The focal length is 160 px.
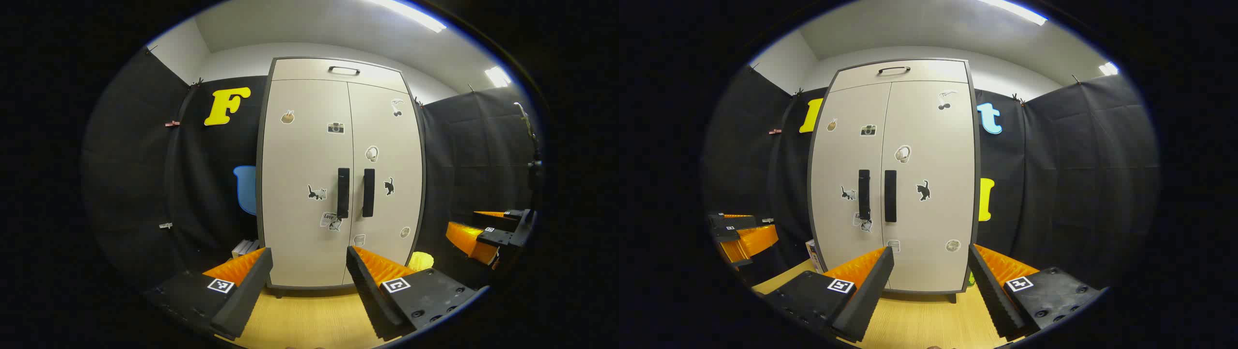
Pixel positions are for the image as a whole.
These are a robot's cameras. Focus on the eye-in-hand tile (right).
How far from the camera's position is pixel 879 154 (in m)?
0.39

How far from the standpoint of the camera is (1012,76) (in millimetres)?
882

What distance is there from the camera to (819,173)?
39.8 centimetres

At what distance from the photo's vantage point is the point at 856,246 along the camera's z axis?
0.41 metres

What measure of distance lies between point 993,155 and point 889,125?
2.248 feet

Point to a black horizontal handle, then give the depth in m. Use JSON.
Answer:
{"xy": [893, 67], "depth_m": 0.374}

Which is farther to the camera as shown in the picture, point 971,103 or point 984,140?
point 984,140

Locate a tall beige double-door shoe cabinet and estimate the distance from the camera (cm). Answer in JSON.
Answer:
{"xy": [933, 169], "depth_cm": 38.4}

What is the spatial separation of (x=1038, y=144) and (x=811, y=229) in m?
1.25

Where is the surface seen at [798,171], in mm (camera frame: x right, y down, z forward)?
(-807, -46, 704)

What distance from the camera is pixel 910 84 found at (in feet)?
1.26

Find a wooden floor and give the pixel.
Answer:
(928, 315)

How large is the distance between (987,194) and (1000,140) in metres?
0.39

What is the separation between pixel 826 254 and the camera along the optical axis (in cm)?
40.7

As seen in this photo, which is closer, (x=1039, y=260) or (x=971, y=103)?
(x=971, y=103)

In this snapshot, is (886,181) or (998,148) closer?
(886,181)

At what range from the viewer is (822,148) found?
15.56 inches

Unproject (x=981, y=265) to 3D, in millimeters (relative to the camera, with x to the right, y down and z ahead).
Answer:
(42, 80, 101)

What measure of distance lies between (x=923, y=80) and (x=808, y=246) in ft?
3.04

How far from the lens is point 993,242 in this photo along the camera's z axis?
2.933ft
